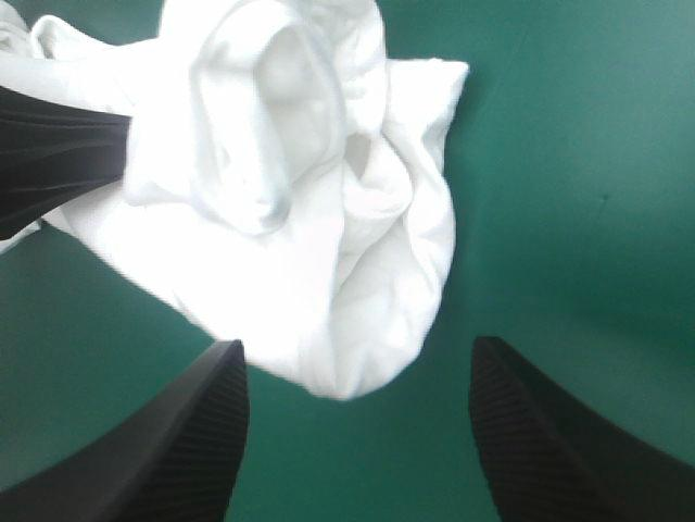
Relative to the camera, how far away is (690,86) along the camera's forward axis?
0.133 metres

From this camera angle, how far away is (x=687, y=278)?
137 mm

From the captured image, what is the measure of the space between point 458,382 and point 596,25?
0.374 ft

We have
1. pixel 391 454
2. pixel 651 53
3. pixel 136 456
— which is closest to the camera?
pixel 136 456

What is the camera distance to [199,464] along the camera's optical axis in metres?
0.091

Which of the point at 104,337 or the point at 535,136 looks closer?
the point at 535,136

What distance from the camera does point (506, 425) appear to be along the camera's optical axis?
97 mm

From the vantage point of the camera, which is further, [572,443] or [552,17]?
[552,17]

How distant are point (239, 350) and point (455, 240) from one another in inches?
3.38

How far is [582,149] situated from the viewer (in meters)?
0.149

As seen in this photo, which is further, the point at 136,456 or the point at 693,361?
the point at 693,361

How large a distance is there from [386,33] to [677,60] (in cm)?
8.6

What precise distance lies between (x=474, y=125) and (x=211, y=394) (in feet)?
0.373

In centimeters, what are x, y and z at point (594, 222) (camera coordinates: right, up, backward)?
(6.8, 0.4, -14.9)

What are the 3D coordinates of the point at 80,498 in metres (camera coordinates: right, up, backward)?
(-0.032, -0.031, -0.064)

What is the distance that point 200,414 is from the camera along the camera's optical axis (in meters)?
0.092

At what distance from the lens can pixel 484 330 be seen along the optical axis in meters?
0.171

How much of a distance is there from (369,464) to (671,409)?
0.354 ft

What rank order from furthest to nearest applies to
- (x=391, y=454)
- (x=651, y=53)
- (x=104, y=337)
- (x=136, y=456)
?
(x=104, y=337) > (x=391, y=454) > (x=651, y=53) > (x=136, y=456)

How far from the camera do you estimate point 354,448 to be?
0.210m

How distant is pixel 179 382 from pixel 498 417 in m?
0.059

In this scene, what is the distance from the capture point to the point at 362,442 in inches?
8.14

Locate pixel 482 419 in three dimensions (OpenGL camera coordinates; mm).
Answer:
(28, -38, -111)
